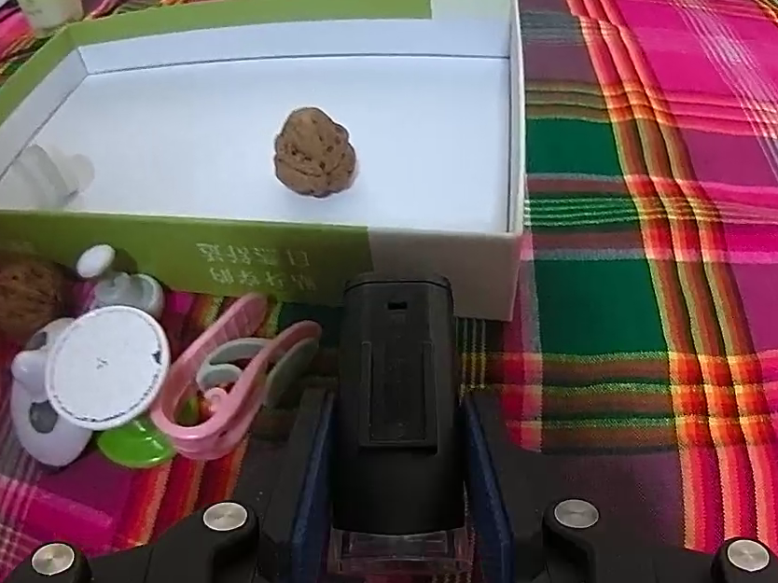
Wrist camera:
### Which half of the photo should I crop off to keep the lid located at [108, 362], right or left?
Right.

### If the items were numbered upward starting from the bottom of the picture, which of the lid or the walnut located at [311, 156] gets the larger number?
The walnut.

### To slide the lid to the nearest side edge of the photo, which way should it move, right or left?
Left.

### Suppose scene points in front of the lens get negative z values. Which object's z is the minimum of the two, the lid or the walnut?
The walnut.

